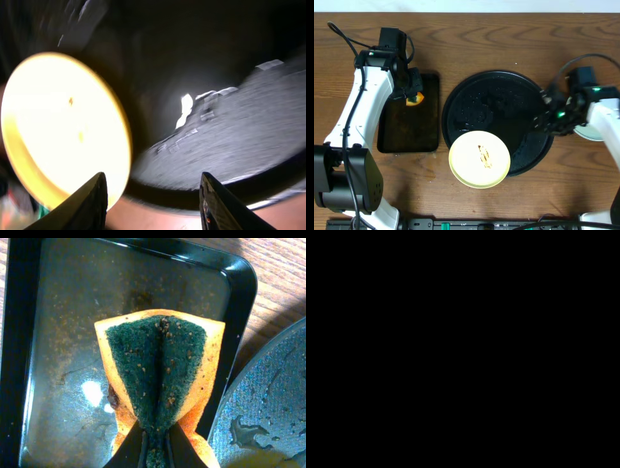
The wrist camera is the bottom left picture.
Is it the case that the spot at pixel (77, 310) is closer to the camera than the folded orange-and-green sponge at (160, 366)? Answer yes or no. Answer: No.
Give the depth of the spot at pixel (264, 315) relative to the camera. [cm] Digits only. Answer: 21.2
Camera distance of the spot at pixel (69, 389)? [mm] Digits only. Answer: 209
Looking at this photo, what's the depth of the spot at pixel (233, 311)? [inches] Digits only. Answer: 7.5
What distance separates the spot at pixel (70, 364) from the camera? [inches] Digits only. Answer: 8.0
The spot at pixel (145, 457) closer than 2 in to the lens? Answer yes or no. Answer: No.
